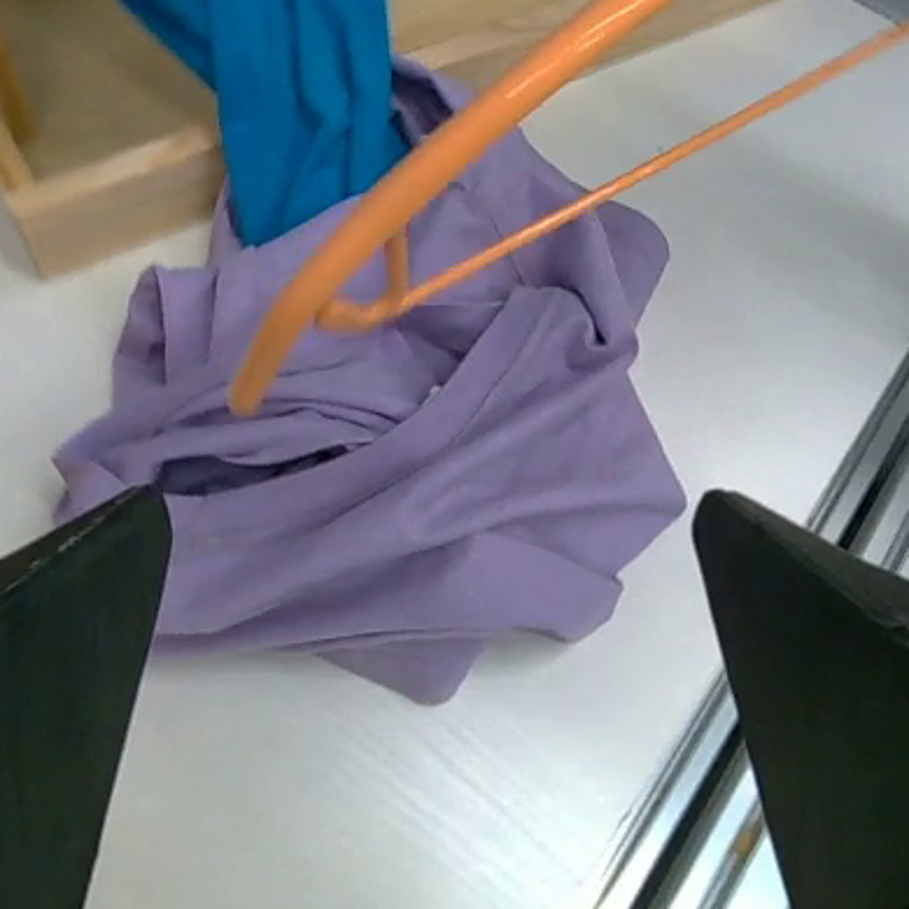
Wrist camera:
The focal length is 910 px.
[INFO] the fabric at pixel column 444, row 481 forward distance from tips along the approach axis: 12 cm
